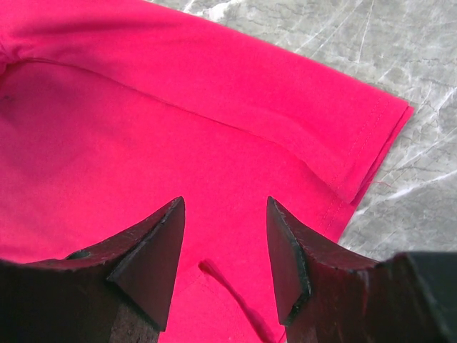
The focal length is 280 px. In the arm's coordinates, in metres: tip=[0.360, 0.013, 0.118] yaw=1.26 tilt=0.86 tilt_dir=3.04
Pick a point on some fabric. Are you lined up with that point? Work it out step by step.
Fabric: at (138, 103)
Where the gripper would land if lowered vertically: (256, 185)
Offset right in the picture ≈ -0.115 m
Offset up in the picture ≈ 0.077 m
Picture right, in the arm's axes = (cos(yaw), sin(yaw)) = (cos(1.26), sin(1.26)) = (0.306, 0.952)
Picture up, in the arm's axes = (-sin(yaw), cos(yaw)) = (-0.952, 0.306)
Move = offset right × picture right + offset up × picture up = -0.115 × (0.306, 0.952) + 0.077 × (-0.952, 0.306) = (-0.108, -0.086) m
Target = tip + move = (0.360, 0.013) + (-0.108, -0.086) = (0.252, -0.073) m
Distance to move = √((-0.108)² + (-0.086)²) = 0.138 m
Lined up (within 0.02 m)? 0.138 ≥ 0.02, so no
